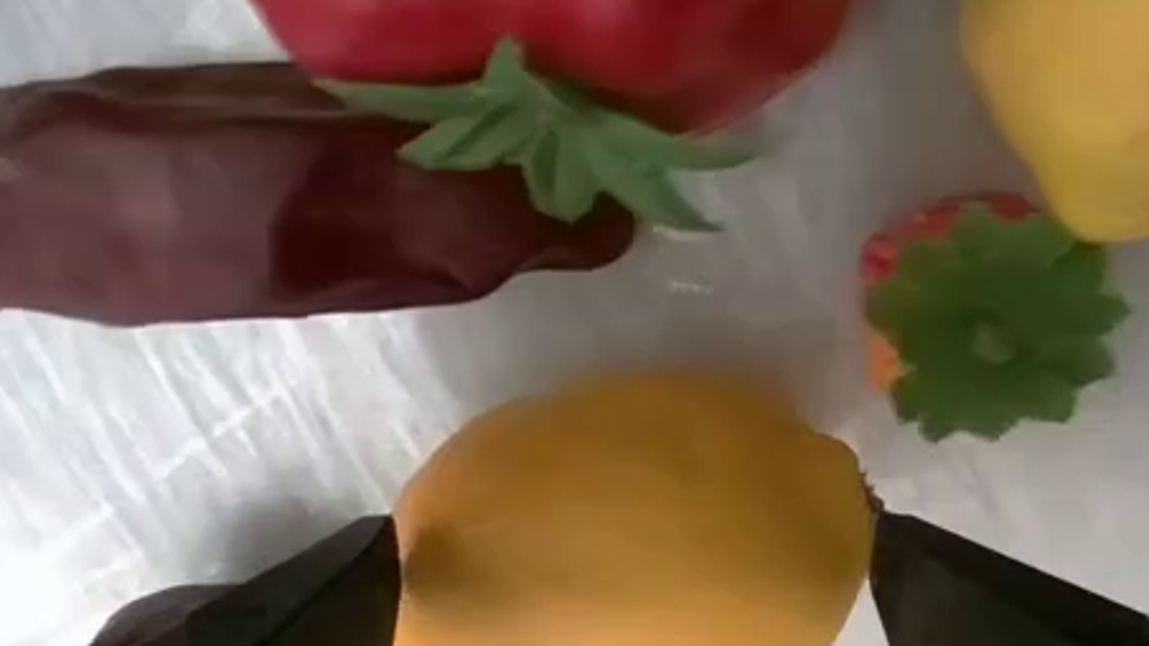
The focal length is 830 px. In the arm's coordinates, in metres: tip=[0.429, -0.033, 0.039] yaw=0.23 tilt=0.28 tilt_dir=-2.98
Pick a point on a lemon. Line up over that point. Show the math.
Lemon: at (629, 568)
Spot straight below the gripper: (636, 558)
Error right in the image ≈ 0.001 m
Error up in the image ≈ 0.005 m
Image right, in the arm's axes = (cos(yaw), sin(yaw)) = (cos(0.23), sin(0.23)) = (0.974, 0.228)
Image up, in the arm's axes = (-sin(yaw), cos(yaw)) = (-0.228, 0.974)
Move = error right × image right + error up × image up = 0.001 × (0.974, 0.228) + 0.005 × (-0.228, 0.974) = (0.000, 0.005) m
New position = tip + move = (0.429, -0.033) + (0.000, 0.005) = (0.429, -0.028) m
Distance to move = √(0.000² + 0.005²) = 0.005 m
Already lined up (within 0.02 m)? 0.005 < 0.02, so yes
